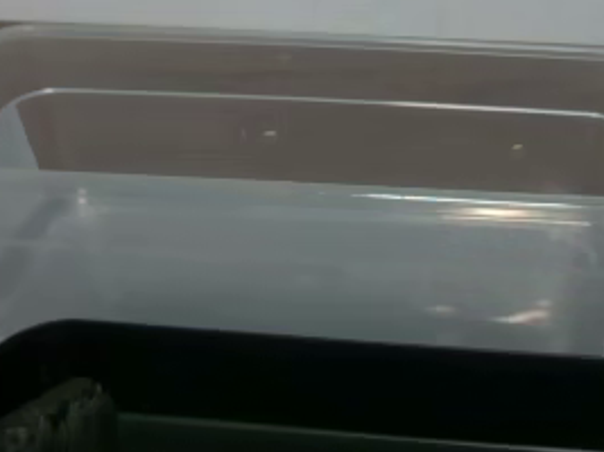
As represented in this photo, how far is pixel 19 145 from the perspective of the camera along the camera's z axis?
0.393 m

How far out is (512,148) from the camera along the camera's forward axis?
364mm

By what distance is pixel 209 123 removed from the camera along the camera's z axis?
1.294ft

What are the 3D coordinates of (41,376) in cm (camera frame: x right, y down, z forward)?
(-9.6, 5.6, 30.8)

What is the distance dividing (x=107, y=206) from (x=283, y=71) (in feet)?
0.417

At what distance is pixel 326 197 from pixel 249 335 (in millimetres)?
64

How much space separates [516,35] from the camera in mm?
567

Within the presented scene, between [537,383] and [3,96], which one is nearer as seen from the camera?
[537,383]

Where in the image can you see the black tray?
(392,448)

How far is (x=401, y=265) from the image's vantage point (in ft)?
0.889

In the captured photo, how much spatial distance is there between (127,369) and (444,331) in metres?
0.123

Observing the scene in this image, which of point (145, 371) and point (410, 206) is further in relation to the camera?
point (145, 371)

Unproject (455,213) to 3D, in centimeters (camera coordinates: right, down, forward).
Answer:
(5.2, -0.4, 24.5)

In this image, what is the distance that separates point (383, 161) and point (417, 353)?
0.469 feet

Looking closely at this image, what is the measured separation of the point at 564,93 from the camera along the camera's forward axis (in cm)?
33.5

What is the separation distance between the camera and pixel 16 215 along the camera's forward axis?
0.957 ft

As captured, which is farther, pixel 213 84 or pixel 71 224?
pixel 213 84

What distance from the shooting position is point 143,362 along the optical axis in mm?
301
